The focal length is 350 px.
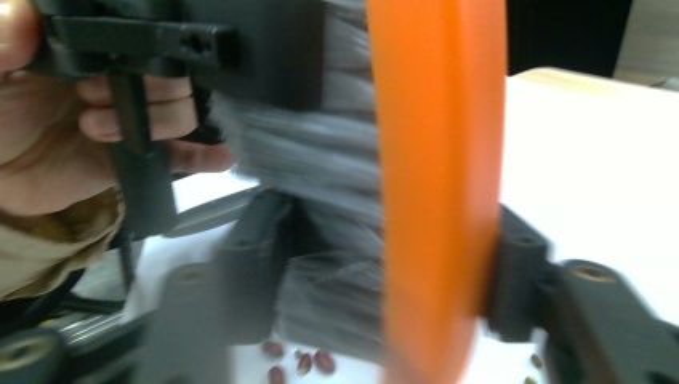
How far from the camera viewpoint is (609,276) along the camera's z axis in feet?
0.223

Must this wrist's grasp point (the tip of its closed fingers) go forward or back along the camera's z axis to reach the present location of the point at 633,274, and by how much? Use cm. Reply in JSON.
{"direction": "forward", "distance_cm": 8.4}

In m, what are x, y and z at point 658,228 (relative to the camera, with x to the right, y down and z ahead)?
(0.202, 0.022, 0.218)

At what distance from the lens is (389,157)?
6.1cm

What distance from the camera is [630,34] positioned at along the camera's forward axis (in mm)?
1169

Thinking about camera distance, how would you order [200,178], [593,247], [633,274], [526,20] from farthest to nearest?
[526,20] → [200,178] → [593,247] → [633,274]

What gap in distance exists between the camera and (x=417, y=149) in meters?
0.058

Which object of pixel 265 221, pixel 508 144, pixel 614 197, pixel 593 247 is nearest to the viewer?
pixel 265 221

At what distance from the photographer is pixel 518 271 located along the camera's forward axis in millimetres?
71

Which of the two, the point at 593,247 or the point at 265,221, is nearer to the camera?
the point at 265,221

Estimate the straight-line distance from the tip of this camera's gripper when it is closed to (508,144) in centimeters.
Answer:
28.5

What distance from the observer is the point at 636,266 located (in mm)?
200

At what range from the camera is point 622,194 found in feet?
0.817

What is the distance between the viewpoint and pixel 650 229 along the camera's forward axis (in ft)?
0.716

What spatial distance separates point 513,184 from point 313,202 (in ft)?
0.825

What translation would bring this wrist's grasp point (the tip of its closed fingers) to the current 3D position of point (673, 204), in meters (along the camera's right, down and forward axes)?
(0.214, -0.001, 0.118)

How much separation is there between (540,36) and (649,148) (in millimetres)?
933

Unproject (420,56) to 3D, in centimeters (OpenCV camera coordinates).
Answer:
(1.3, -2.1, 5.4)

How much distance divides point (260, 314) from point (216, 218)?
23.9 centimetres

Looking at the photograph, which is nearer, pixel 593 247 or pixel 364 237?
pixel 364 237

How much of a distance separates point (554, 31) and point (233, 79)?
1.241 meters

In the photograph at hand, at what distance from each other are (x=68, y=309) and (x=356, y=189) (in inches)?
60.41

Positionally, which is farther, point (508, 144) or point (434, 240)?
point (508, 144)

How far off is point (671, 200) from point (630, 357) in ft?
0.853

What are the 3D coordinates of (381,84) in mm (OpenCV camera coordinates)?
(7, -18, 58)

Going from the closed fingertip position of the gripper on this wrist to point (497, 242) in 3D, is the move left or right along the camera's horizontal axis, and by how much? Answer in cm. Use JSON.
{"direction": "right", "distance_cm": 2.5}

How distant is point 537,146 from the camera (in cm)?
32.7
